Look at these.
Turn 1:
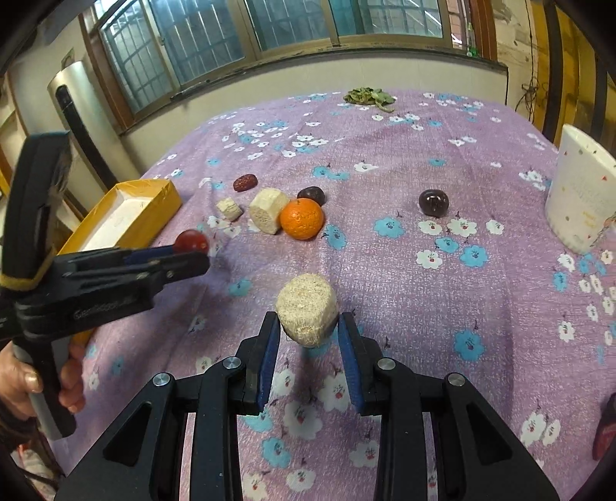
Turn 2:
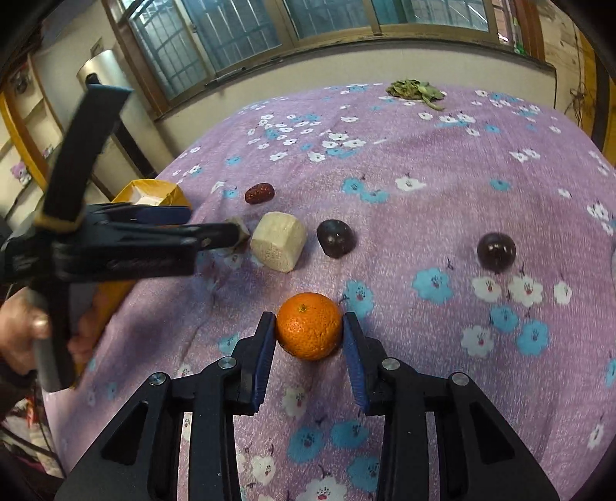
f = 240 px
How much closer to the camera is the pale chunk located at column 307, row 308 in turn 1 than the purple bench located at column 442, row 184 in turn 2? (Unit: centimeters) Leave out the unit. 6.2
